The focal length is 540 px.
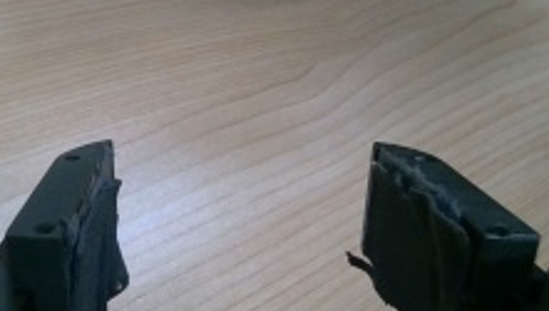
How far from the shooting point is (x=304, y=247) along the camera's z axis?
188 mm

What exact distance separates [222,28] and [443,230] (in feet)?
0.514

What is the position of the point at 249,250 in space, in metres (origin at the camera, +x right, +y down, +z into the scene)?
(-0.009, 0.031, 0.178)

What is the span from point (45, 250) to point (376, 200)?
6.0cm

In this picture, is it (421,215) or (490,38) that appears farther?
(490,38)

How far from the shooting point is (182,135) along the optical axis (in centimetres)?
18.7

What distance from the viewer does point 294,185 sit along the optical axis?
0.199 meters

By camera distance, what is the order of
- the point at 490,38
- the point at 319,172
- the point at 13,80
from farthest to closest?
the point at 490,38
the point at 319,172
the point at 13,80

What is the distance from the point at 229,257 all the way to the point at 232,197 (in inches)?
0.85

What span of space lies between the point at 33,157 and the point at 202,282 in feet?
0.215

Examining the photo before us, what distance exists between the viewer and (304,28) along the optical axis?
241 millimetres

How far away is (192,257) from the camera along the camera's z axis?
168 mm

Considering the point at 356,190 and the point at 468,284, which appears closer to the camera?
the point at 468,284

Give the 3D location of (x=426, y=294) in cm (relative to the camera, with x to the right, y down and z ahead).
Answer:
(2.3, 2.2, 8.9)

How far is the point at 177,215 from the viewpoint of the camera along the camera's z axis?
0.172 metres

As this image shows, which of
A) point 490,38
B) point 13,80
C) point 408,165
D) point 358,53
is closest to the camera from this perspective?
point 408,165

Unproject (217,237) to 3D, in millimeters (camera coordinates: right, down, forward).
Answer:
(-19, 27, 175)

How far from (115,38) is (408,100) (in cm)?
12.9

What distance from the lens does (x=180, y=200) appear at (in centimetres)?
17.5

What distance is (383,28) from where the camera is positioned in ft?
0.867

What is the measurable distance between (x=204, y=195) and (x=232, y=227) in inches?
0.56

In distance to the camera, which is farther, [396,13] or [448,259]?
[396,13]

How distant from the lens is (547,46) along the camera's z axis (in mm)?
317
